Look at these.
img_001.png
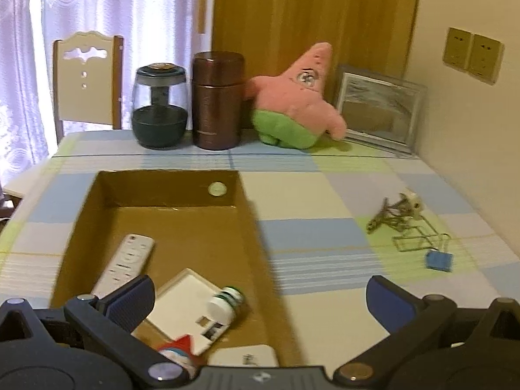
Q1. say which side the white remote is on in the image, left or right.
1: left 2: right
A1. 1: left

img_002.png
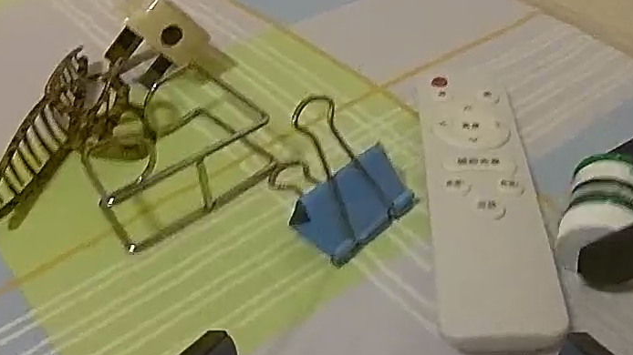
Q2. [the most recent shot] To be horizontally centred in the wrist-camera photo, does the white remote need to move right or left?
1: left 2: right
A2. 1: left

